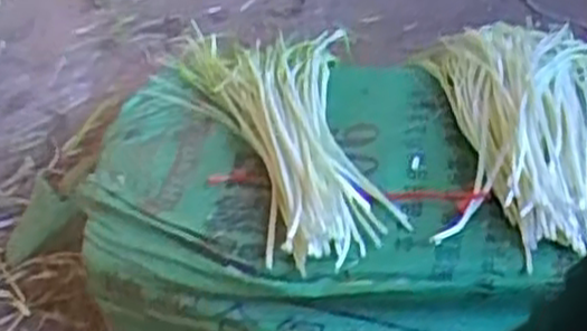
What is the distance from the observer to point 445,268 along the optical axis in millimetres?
791

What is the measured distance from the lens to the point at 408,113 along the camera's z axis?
3.130 ft

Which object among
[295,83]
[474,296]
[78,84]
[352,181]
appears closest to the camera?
[474,296]

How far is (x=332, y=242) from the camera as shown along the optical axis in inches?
31.33

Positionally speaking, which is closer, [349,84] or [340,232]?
[340,232]

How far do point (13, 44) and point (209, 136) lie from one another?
61.4 cm

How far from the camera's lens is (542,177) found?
804mm

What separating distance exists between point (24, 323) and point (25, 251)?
4.46 inches

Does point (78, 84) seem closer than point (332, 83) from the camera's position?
No

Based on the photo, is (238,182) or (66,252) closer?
(238,182)

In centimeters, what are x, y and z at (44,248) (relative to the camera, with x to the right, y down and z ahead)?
(-28.7, 9.6, 101.5)

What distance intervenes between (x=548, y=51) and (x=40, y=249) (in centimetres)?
61.9

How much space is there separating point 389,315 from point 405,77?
12.97 inches

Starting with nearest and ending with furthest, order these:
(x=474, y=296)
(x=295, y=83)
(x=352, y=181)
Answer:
(x=474, y=296) → (x=352, y=181) → (x=295, y=83)

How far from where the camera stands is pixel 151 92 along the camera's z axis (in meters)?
1.000

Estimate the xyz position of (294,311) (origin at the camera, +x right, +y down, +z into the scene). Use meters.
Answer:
(0.001, 0.132, 0.799)

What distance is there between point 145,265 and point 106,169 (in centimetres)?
15.3

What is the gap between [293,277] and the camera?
31.14 inches

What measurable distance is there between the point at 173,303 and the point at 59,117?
49.1 centimetres

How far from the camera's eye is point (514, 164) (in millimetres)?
821

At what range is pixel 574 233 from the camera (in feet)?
2.529

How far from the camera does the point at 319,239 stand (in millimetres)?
790

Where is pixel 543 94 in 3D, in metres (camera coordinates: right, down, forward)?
(0.252, -0.072, 0.881)
